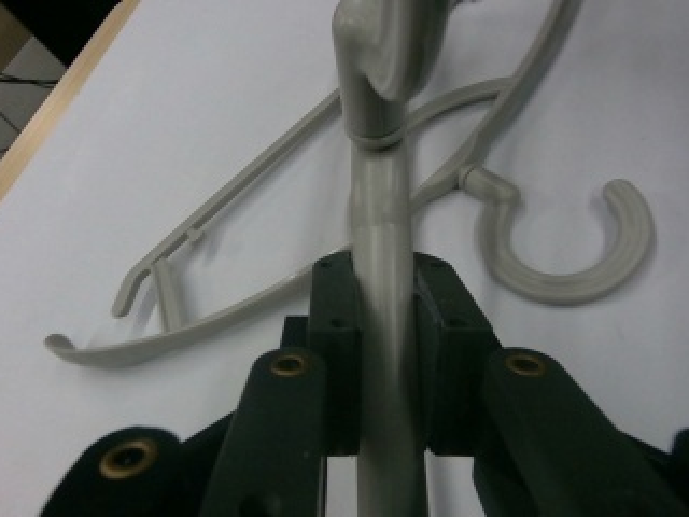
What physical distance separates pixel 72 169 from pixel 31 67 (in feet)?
4.605

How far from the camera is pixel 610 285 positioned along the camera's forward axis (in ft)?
0.575

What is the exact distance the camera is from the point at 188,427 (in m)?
0.212

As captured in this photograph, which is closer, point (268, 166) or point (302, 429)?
point (302, 429)

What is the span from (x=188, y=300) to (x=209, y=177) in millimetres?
88

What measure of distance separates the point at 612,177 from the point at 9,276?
36.9cm

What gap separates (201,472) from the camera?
0.063 metres

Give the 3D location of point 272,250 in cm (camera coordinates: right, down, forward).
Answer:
(-3.8, -0.4, 24.8)

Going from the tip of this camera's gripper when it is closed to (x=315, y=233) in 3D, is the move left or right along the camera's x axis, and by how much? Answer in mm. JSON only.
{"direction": "left", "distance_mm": 24}

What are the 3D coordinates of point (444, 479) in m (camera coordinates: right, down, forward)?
(0.036, 0.079, 0.166)

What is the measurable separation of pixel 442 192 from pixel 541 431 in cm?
17.7

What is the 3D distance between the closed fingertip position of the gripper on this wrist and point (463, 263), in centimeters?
10.3

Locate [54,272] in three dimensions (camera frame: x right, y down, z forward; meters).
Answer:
(-0.191, 0.009, 0.303)

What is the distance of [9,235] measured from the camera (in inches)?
13.52

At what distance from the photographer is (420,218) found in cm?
22.6

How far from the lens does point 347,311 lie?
83 mm

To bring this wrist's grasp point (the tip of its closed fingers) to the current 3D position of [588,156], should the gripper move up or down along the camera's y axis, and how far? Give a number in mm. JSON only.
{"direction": "up", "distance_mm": 53}

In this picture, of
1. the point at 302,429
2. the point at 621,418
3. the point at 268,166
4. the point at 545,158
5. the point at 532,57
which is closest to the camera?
the point at 302,429

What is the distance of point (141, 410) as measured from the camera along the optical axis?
0.739 feet

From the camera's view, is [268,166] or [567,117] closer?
[567,117]

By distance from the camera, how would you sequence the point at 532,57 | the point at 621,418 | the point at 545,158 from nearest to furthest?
the point at 621,418
the point at 545,158
the point at 532,57

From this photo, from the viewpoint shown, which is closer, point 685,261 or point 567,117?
point 685,261

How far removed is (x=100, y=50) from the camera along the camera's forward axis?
1.629 ft

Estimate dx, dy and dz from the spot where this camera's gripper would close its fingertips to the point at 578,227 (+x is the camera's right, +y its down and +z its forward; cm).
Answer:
(8.9, -2.0, 8.4)

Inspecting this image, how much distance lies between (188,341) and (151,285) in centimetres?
5.3

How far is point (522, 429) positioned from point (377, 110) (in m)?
0.069

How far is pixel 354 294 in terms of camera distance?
8.9 centimetres
